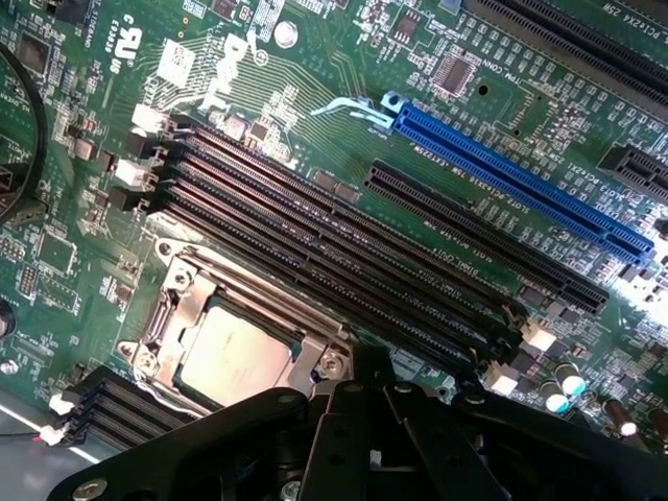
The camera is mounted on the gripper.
Estimate the distance from the camera to the spot at (166, 21). Use centimeters. -> 14.1 cm
The spot at (145, 203) closer than 8 cm to the lens? (Y/N) -> N
How do the spot at (506, 29) and the spot at (622, 430) compare, which is closer to the camera? -> The spot at (506, 29)
Which of the two, the spot at (638, 106) or the spot at (52, 167), is further from the camera? -> The spot at (52, 167)
I want to know how far the spot at (166, 21) is from the spot at (145, 203). Use centimeters. -> 6.3 cm
From this vantage point, how far off is the spot at (54, 22), in centimeters? -> 14.8 cm
I'd like to know the distance between the spot at (622, 430) and the spot at (506, 29). Use centimeters. -> 14.1 cm
